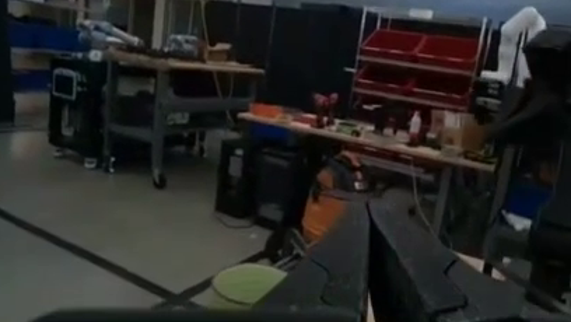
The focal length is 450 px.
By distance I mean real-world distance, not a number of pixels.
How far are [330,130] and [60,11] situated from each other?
3679mm

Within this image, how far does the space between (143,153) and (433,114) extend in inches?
99.26

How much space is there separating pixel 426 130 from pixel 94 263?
2271 millimetres

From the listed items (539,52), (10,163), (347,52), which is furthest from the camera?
(347,52)

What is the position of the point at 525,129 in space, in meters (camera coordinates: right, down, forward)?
(0.247, -0.032, 0.443)

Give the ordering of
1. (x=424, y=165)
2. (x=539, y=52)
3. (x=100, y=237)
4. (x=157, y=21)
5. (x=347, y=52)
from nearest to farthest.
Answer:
(x=539, y=52), (x=100, y=237), (x=424, y=165), (x=347, y=52), (x=157, y=21)

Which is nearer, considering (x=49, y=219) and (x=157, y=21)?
(x=49, y=219)

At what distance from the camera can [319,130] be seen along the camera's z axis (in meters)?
3.140

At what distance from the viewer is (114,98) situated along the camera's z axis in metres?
3.831

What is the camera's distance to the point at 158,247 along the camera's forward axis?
2.760 metres

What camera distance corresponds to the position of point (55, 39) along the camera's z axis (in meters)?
4.696

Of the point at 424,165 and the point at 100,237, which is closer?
the point at 100,237

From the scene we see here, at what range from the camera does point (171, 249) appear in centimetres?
274.0

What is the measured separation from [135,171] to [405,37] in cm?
263.6

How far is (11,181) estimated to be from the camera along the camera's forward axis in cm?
347.8

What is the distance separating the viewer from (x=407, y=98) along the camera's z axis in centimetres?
377.0

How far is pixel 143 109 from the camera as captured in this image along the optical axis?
12.720ft

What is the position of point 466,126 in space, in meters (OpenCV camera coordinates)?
(1.215, -0.229, 2.923)

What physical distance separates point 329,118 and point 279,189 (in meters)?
0.688

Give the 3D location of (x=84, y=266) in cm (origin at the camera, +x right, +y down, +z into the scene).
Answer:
(-102.0, 54.0, 244.7)

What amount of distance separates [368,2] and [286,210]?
114.11 inches

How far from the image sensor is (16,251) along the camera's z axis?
8.235 feet
